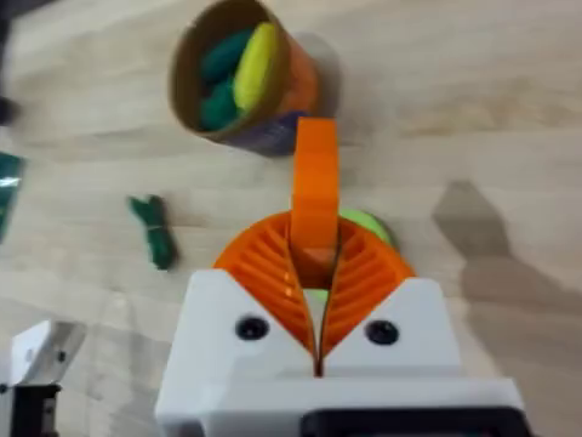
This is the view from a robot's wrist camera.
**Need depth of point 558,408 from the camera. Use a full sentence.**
The range from the camera to point 558,408 is 29.1 centimetres.

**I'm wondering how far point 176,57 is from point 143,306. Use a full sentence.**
As the crow flies, point 143,306 to point 176,57 is 28.8 centimetres.

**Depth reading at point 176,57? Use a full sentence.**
Along the camera's viewing axis, point 176,57 is 43.0 centimetres out.

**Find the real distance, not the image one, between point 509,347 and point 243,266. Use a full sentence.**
Point 243,266 lies at a distance from point 509,347 of about 25.0 centimetres.

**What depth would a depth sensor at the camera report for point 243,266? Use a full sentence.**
Point 243,266 appears at a camera distance of 15.1 centimetres.

